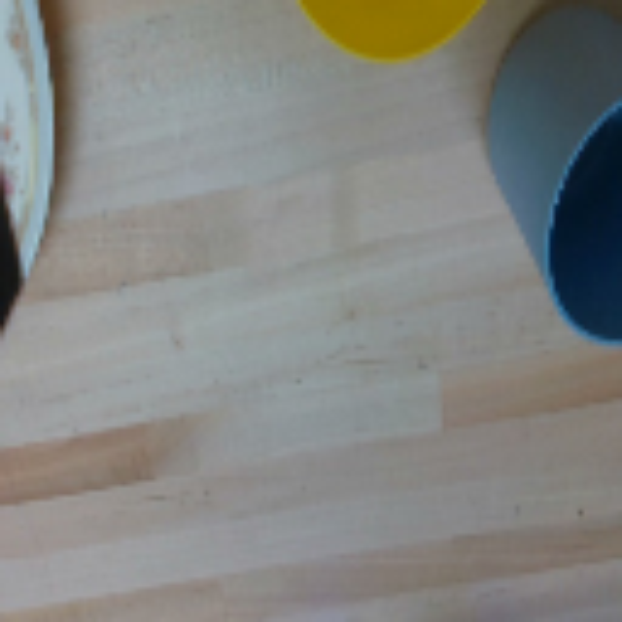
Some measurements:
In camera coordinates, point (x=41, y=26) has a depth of 28.4 cm.
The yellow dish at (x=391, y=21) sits 27.0 cm from the camera.
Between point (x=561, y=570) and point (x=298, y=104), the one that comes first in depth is point (x=298, y=104).
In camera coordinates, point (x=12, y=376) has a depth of 36.9 cm.
